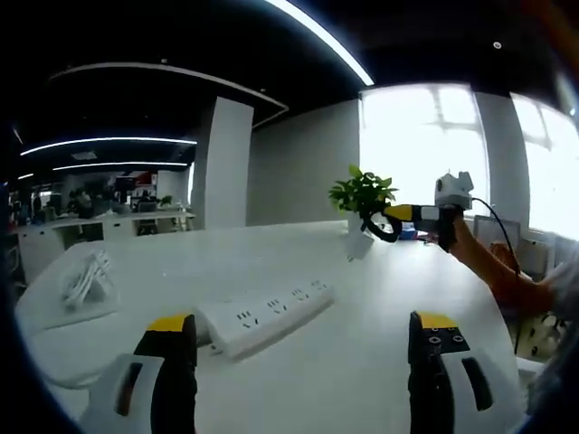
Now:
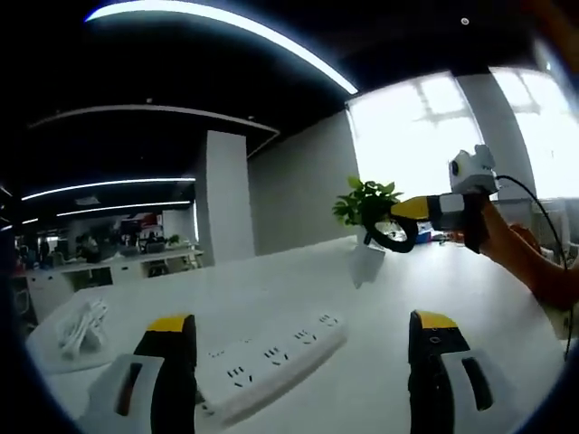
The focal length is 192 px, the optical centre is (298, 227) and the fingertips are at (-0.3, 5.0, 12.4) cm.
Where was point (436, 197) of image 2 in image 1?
[419, 207]
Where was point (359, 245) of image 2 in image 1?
[352, 231]
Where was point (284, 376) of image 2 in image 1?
[284, 323]
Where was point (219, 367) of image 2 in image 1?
[229, 311]
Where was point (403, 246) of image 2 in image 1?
[390, 237]
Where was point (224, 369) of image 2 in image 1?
[234, 312]
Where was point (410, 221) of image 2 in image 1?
[396, 219]
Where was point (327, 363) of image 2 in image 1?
[316, 319]
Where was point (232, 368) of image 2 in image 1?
[240, 312]
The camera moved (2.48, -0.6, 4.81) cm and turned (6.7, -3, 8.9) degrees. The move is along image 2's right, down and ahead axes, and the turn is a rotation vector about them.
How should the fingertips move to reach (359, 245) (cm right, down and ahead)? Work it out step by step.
Same point in image 1: (352, 231)
Lens distortion: small
Corrected for the turn = (352, 231) rotated by (-6.7, 3, -8.9) degrees = (365, 244)
Shift in x = 365 − 359 = 6 px, too small to triangulate
Depth ≈ 24.9 cm
Right of the camera ≈ 8.3 cm
Down from the camera ≈ 2.5 cm
From the fingertips = (right, down, depth) − fingertips = (8.3, 2.5, 24.9) − (-0.3, 5.0, 12.4) = (8.6, -2.5, 12.5) cm
Would closing now pinch that exact spot? no
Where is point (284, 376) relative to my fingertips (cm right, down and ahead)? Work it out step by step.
Same point in image 1: (284, 323)
Lens distortion: too large to triangulate
Depth ≈ 14.4 cm
Right of the camera ≈ -1.4 cm
Down from the camera ≈ 14.5 cm
From the fingertips = (right, down, depth) − fingertips = (-1.4, 14.5, 14.4) − (-0.3, 5.0, 12.4) = (-1.1, 9.5, 2.0) cm
Would closing now pinch that exact spot? no
